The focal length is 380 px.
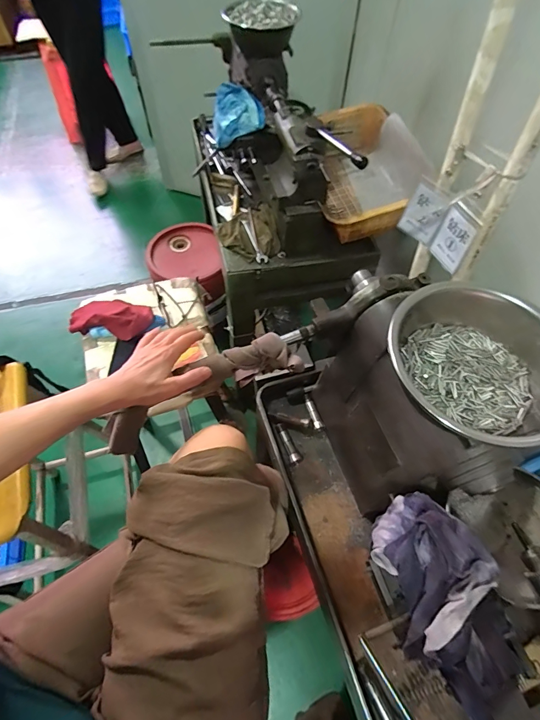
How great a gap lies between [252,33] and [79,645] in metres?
1.10

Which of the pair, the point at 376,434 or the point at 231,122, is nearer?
the point at 376,434

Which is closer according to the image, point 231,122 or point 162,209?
point 231,122

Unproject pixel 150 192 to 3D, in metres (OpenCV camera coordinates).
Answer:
(-0.725, -1.013, 2.274)

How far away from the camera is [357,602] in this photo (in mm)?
538

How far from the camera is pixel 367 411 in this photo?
537 mm

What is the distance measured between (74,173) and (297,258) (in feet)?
7.12

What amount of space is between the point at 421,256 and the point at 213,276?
806 millimetres

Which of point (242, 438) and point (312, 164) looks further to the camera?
point (312, 164)

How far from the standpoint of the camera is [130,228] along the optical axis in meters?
2.16

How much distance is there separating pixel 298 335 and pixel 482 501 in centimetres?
30.7

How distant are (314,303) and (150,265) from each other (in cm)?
100.2

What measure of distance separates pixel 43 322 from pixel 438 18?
5.980ft

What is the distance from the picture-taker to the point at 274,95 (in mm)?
856

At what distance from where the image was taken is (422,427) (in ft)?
1.40

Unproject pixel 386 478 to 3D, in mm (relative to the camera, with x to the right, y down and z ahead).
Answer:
(156, 159, 505)

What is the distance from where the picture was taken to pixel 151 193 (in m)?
2.26

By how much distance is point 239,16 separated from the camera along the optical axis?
0.85 meters

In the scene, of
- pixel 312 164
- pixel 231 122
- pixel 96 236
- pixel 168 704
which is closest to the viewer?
pixel 168 704

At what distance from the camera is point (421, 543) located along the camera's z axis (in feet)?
1.23

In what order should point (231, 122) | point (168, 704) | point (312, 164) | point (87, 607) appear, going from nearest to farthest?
1. point (168, 704)
2. point (87, 607)
3. point (312, 164)
4. point (231, 122)

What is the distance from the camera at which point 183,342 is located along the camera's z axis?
48.4 cm

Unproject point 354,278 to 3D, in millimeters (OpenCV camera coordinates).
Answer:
(127, -122, 562)
